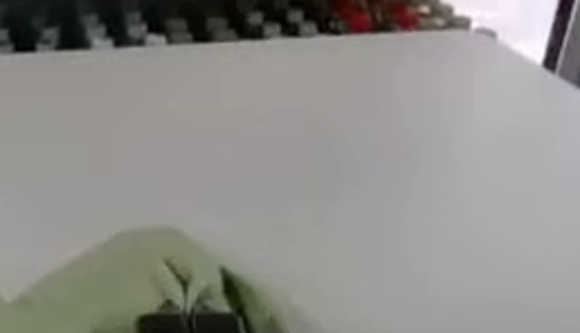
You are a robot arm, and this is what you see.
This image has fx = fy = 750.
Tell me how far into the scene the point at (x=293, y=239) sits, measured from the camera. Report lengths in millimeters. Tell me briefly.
Somewhere near 359 millimeters.
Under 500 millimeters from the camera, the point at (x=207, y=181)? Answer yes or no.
yes
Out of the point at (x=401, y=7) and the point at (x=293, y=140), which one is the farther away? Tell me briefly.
That's the point at (x=401, y=7).
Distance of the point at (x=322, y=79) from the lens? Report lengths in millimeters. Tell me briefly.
The depth is 531 millimeters.
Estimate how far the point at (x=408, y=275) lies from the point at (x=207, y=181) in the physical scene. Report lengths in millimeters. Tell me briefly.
116 millimeters
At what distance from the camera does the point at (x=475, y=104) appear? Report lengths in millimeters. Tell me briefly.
520 millimeters or so.
